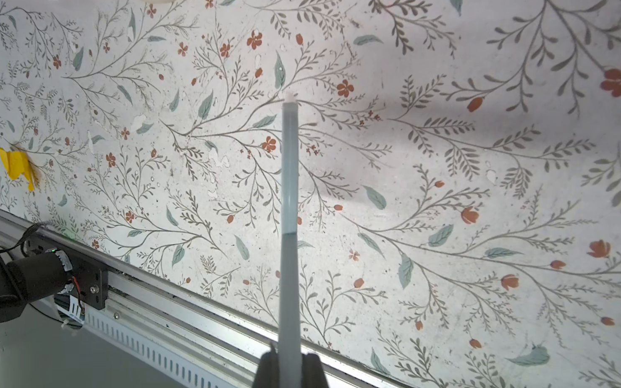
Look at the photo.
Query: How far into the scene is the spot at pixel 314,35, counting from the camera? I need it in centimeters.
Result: 26.3 centimeters or so.
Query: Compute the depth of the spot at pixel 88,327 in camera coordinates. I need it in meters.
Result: It's 0.427 meters away.
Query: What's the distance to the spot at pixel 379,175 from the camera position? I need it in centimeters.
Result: The depth is 25.4 centimeters.
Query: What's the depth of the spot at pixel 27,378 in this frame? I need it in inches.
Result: Looks like 20.7 inches.
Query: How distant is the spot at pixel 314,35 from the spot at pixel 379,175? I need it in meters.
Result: Around 0.132 meters.
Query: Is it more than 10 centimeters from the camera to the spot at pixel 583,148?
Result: Yes.
